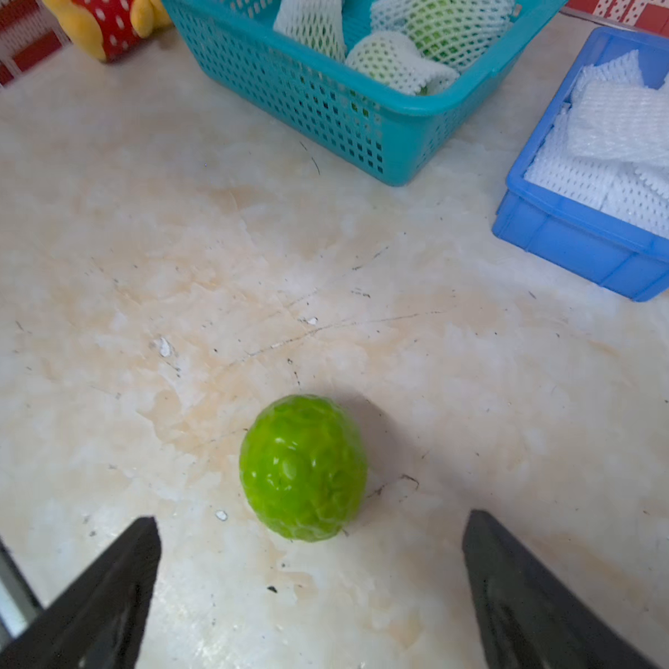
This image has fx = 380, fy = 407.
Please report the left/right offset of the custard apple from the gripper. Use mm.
left: 1 mm
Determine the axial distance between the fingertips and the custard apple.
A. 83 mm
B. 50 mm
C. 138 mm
A.
